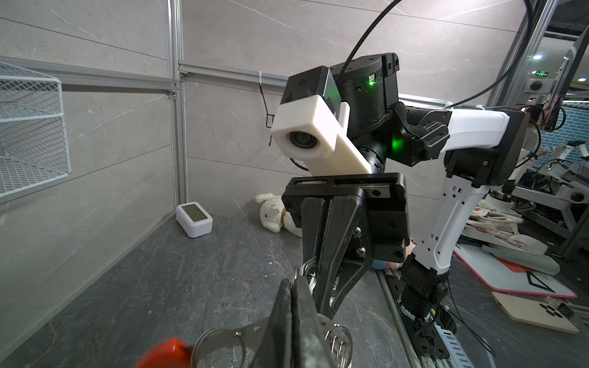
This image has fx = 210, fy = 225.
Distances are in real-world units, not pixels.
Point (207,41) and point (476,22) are 800 mm apart.
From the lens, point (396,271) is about 630 mm away.
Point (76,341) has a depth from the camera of 366 mm.
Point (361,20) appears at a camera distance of 607 mm.
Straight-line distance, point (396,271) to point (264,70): 718 mm.
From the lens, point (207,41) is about 649 mm away.
